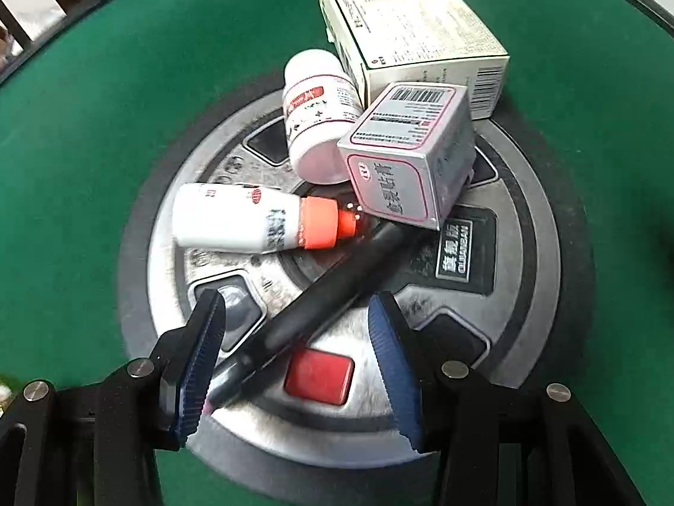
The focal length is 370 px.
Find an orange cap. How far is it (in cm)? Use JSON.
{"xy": [319, 223], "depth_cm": 13.3}
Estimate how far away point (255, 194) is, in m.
0.135
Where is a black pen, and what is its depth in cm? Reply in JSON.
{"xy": [318, 301], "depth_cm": 12.9}
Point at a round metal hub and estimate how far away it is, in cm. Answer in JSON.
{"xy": [507, 301], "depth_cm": 12.5}
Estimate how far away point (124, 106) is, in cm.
22.2
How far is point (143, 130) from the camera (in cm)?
20.6
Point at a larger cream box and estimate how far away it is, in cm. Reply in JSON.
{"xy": [412, 31], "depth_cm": 14.1}
